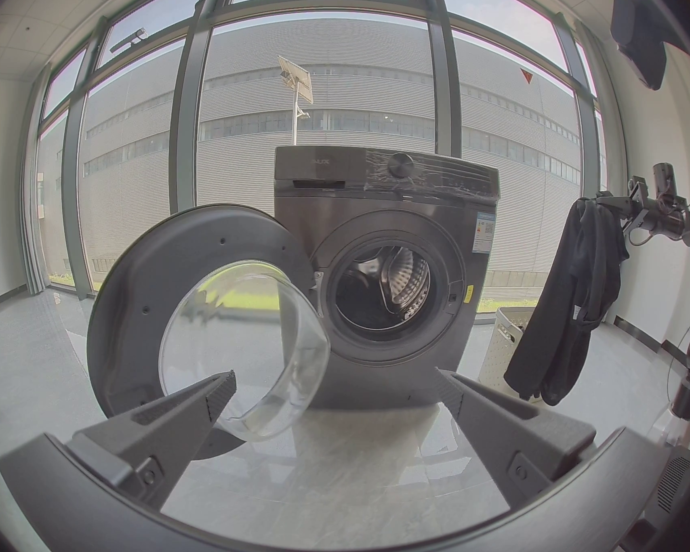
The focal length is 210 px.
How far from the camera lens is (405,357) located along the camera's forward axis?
61.8 cm

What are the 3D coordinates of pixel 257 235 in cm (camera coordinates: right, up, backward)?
(-13.4, 6.2, -30.1)

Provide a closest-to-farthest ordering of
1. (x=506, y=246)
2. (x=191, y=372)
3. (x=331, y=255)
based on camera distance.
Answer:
(x=191, y=372) → (x=331, y=255) → (x=506, y=246)

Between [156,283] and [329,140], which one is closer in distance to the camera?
[156,283]

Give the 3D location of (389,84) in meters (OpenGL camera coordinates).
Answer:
(0.266, 1.053, -0.889)

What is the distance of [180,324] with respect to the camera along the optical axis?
206 millimetres

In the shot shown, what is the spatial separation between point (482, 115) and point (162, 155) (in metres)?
1.892

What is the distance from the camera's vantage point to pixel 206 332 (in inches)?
9.38

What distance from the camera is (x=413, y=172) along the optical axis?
17.50 inches

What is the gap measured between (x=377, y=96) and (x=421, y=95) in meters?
0.257

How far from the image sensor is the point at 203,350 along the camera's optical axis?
0.764 feet

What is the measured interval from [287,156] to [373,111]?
33.29 inches

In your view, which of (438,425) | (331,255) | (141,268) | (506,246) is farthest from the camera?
(506,246)

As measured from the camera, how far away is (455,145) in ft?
2.873

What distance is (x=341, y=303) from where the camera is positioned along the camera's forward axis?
1.904 ft

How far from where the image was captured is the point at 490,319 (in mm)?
1312

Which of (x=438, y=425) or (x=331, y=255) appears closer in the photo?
(x=331, y=255)

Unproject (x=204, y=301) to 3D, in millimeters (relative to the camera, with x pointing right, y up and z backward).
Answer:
(-179, -34, -234)

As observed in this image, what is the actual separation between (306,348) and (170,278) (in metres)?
0.259

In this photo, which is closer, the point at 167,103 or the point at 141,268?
the point at 141,268

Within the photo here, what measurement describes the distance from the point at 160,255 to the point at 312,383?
32.6cm

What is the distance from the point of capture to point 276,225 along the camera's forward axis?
339 millimetres

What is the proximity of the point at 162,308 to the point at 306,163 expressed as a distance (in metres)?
0.400
